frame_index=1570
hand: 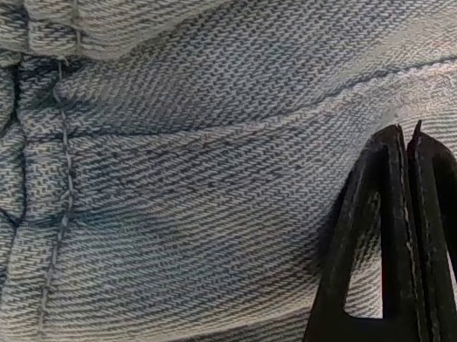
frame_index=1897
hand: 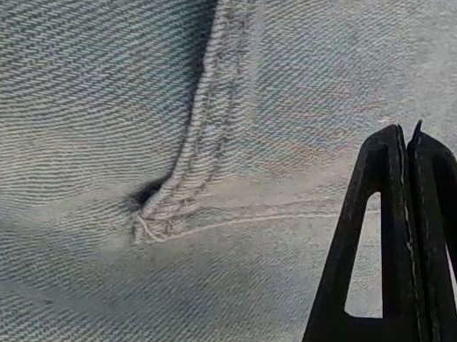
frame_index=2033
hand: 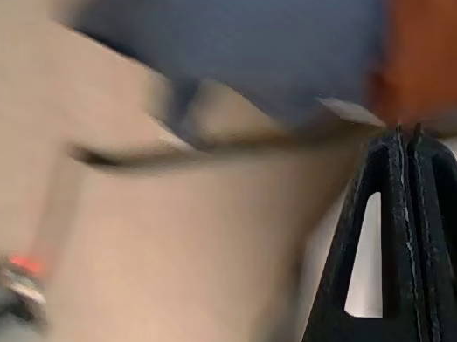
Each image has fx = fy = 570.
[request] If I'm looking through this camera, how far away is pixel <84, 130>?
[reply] The distance from the camera to pixel <84, 130> is 1.000 meters.
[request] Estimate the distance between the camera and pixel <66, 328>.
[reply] The camera depth at pixel <66, 328> is 1.013 meters.
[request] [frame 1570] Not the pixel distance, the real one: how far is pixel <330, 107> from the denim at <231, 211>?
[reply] The distance from pixel <330, 107> to the denim at <231, 211> is 0.029 meters.
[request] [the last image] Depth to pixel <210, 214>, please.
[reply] The distance from the camera to pixel <210, 214> is 0.987 meters.
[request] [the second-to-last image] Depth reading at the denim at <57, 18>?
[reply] From where the picture was taken, the denim at <57, 18> is about 0.108 meters away.
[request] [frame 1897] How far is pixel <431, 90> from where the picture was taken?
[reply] Pixel <431, 90> has a depth from the camera of 0.163 meters.
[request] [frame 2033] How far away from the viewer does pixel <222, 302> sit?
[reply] Along the camera's viewing axis, pixel <222, 302> is 0.990 meters out.
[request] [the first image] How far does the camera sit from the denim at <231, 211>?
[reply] Looking through the camera, the denim at <231, 211> is about 0.115 meters away.
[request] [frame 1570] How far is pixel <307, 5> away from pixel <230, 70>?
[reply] The distance of pixel <307, 5> from pixel <230, 70> is about 0.019 meters.
